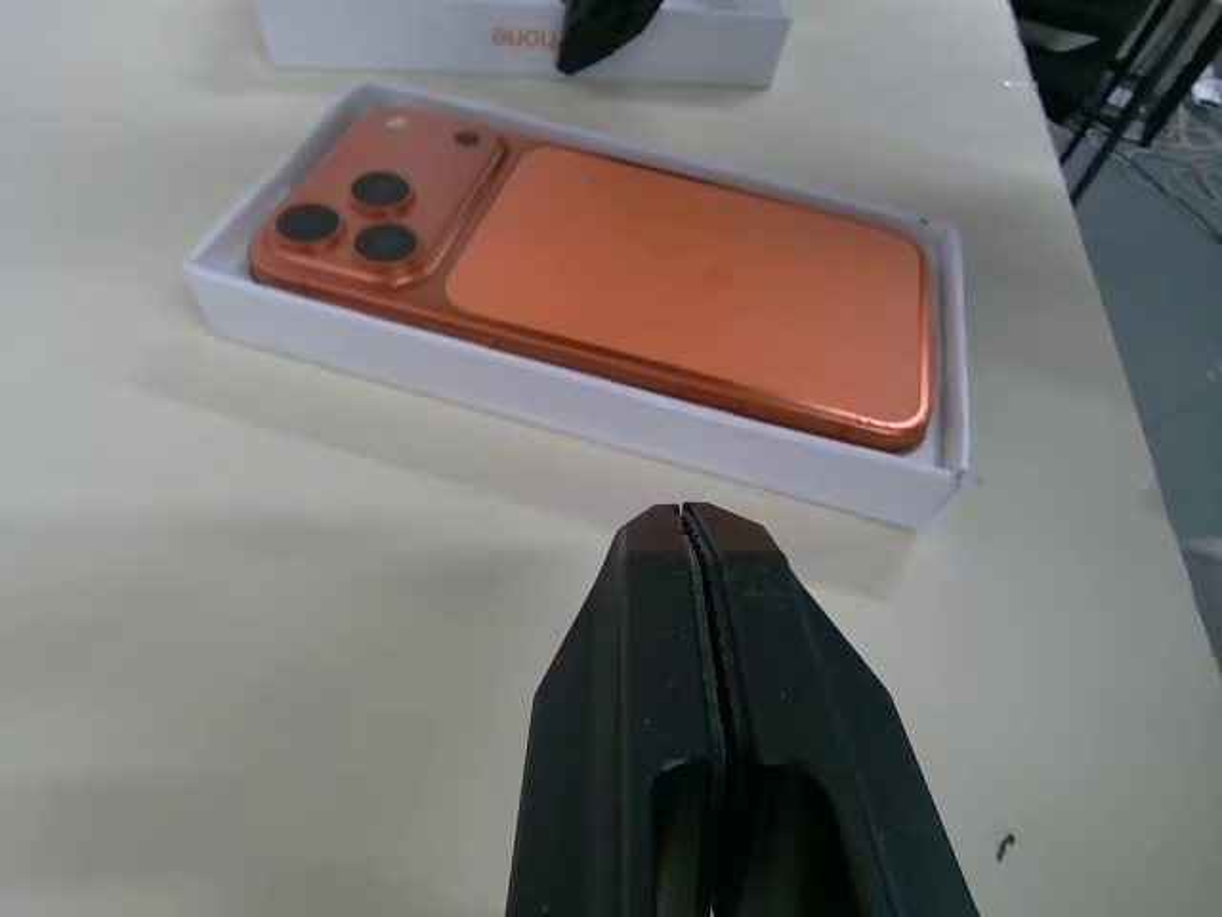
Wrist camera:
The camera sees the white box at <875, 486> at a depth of 15.2 cm.
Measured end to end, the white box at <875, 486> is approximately 16.8 cm.
